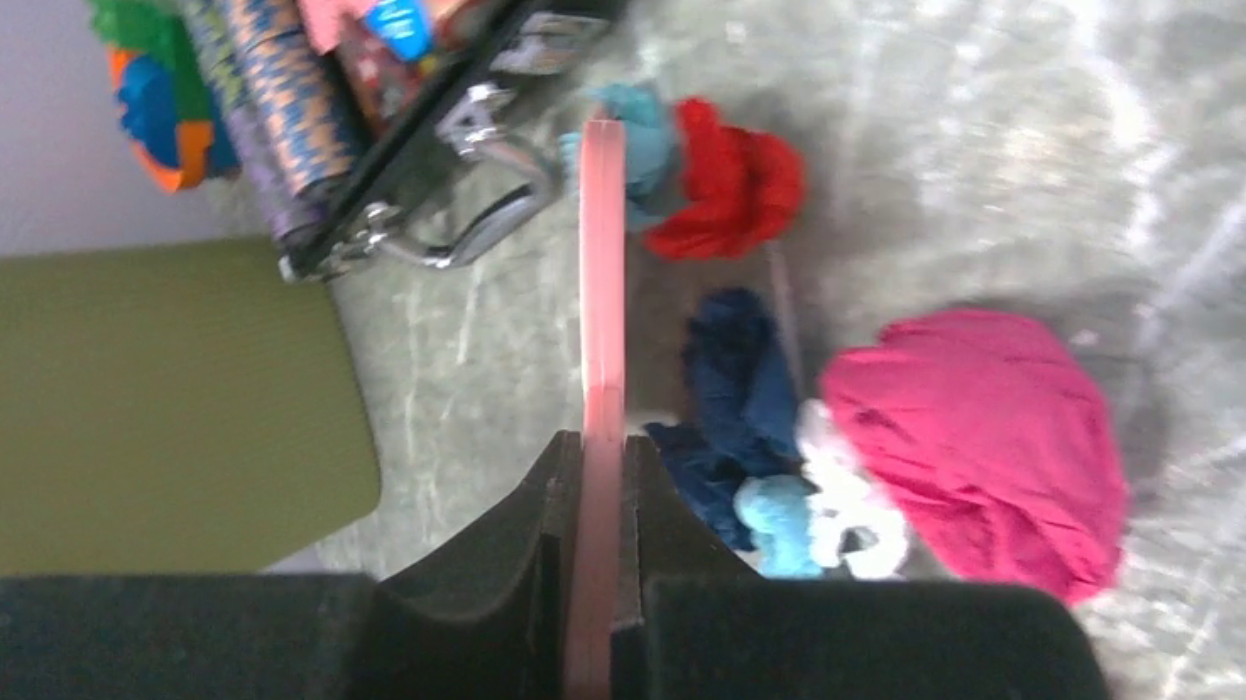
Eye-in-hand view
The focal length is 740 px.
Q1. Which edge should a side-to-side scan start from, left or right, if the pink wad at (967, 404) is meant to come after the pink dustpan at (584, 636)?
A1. left

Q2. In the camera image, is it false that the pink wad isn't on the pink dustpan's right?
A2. yes

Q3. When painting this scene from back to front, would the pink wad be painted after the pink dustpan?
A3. no

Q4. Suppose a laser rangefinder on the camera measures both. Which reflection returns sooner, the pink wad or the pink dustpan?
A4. the pink dustpan

